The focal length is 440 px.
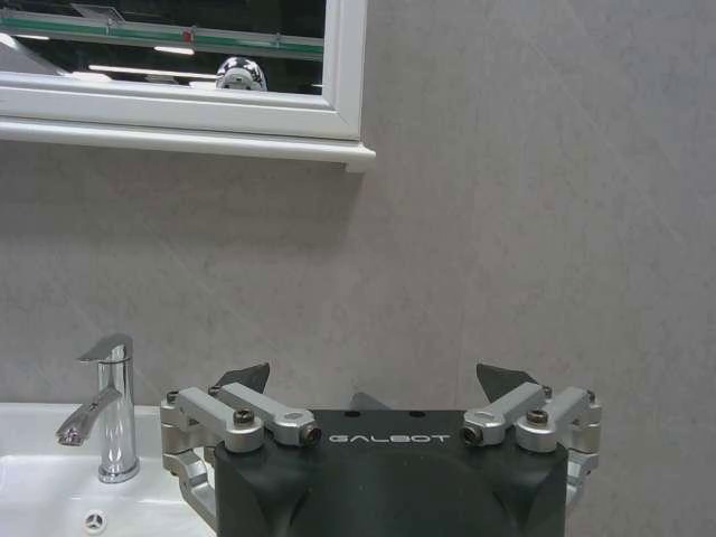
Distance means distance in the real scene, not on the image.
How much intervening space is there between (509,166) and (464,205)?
8.9 cm

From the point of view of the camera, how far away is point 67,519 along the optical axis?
534 mm

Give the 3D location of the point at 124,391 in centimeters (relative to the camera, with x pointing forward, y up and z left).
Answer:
(56.9, -15.7, 29.9)

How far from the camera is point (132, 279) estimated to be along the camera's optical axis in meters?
0.64

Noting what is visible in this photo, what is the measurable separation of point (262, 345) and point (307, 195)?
0.23 m

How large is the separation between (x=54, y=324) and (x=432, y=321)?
563mm

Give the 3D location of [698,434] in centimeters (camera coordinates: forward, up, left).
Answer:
(71.6, -27.1, -57.3)

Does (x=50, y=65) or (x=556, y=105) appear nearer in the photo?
(x=50, y=65)

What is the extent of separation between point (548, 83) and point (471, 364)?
441 millimetres

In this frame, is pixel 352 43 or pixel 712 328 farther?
pixel 712 328

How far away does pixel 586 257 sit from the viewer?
0.68m

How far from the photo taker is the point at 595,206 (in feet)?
2.19

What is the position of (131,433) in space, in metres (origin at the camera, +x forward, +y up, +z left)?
(0.587, -0.220, 0.300)

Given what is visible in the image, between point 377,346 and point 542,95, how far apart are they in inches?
17.71

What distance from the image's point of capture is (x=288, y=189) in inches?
25.11

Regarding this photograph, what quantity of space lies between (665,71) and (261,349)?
740mm

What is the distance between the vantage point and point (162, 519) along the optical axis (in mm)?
541

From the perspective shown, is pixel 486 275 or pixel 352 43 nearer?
pixel 352 43

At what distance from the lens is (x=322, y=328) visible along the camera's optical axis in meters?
0.66

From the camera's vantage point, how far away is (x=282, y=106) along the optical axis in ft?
1.70

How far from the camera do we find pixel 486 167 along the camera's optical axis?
65.2 centimetres
